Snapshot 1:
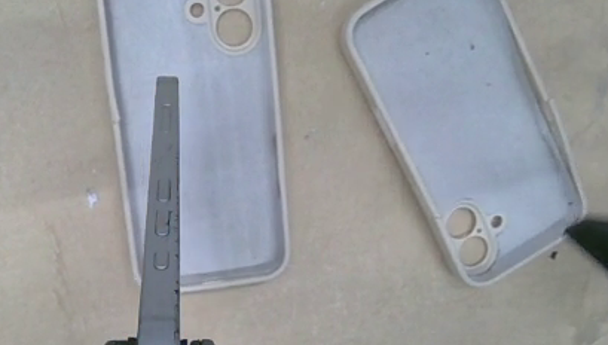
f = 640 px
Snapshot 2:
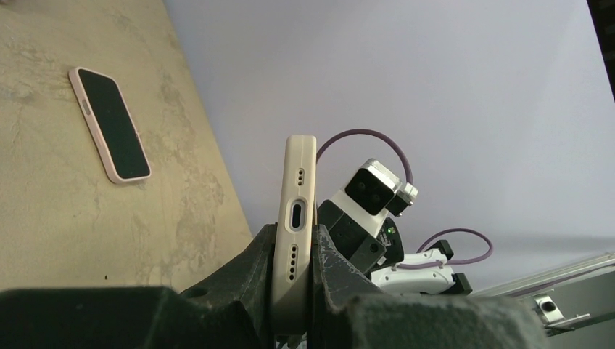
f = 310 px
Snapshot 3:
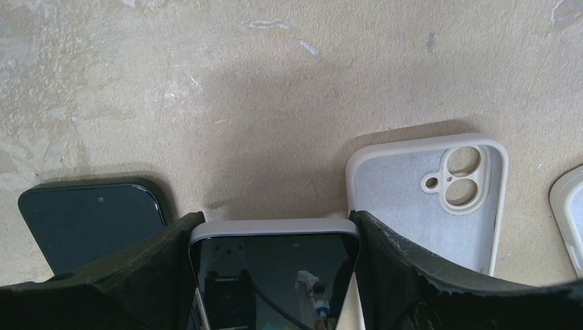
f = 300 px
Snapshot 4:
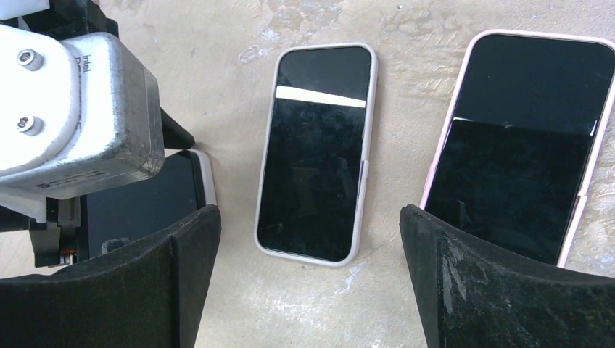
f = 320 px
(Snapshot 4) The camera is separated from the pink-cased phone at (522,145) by 0.170 meters.
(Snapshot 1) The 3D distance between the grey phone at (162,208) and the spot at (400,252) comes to 0.216 meters.
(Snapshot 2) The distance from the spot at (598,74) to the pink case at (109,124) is 1.000 meters.
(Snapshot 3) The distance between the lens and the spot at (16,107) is 0.136 meters.
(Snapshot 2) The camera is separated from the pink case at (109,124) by 0.396 meters.
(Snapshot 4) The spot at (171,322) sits 0.098 meters from the camera.
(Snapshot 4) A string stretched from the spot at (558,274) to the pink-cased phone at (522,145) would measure 0.125 meters.
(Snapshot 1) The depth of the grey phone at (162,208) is 0.135 meters.
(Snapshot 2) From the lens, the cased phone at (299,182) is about 0.114 meters away.
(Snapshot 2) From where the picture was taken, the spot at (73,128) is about 0.352 meters away.
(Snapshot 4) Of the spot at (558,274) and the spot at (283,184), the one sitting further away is the spot at (283,184).
